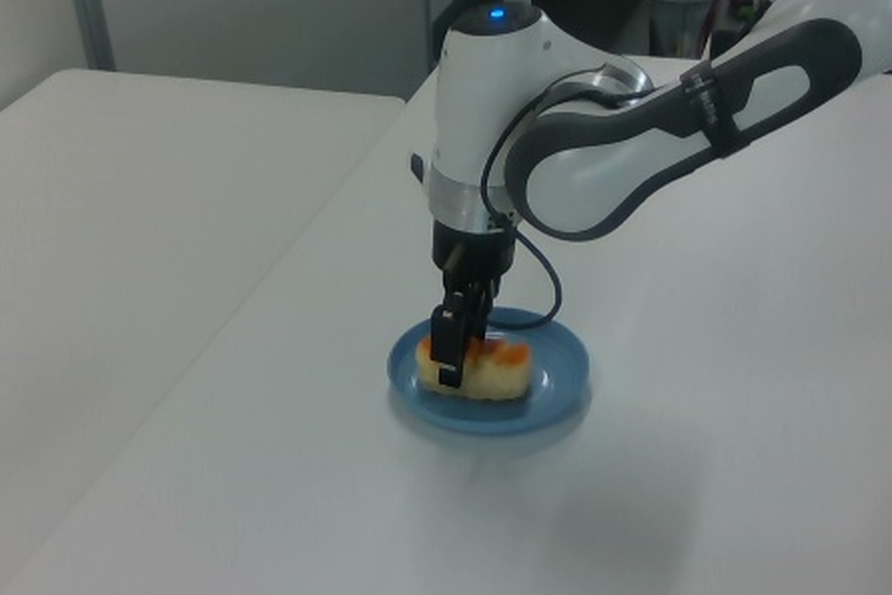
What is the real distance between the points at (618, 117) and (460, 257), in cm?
23.0
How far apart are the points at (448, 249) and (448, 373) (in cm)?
12.9
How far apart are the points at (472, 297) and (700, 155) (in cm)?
28.4
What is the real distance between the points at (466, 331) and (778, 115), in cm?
36.1
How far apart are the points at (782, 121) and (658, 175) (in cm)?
9.1
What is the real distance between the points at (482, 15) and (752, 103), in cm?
23.1
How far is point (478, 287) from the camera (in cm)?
110.5
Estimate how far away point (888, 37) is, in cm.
82.2
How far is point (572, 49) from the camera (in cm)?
94.9
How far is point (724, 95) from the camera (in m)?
0.838
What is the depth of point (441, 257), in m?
1.073
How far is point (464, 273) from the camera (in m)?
1.069
